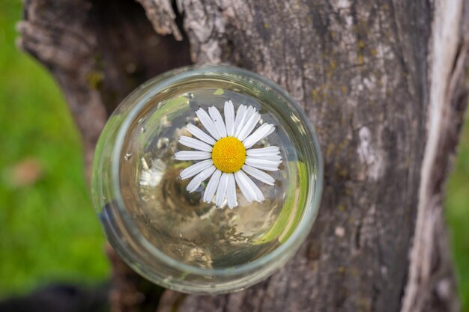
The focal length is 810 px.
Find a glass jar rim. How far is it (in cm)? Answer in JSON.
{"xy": [309, 201], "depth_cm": 28.2}
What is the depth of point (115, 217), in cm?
27.6
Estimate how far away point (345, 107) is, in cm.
29.9
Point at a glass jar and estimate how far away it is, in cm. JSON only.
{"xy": [181, 214], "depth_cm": 29.4}
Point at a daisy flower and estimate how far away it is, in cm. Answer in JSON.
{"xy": [228, 155], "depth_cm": 27.9}
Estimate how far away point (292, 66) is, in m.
0.297
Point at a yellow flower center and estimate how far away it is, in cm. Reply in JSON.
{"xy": [228, 154], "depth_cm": 27.9}
